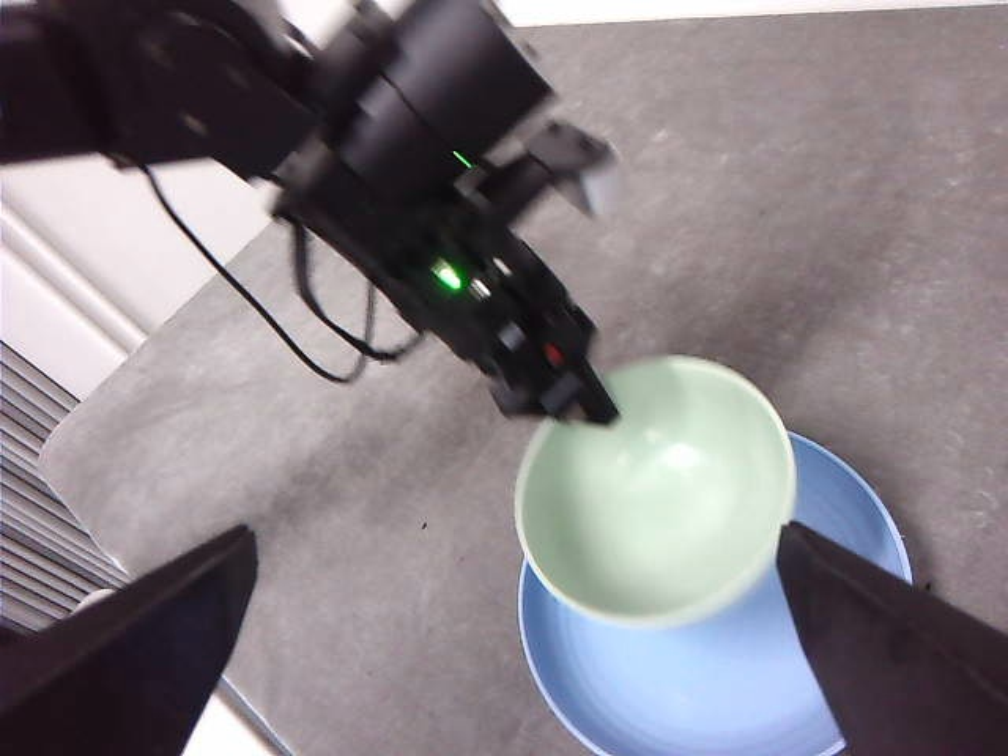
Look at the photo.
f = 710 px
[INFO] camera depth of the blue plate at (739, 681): 35.4 centimetres
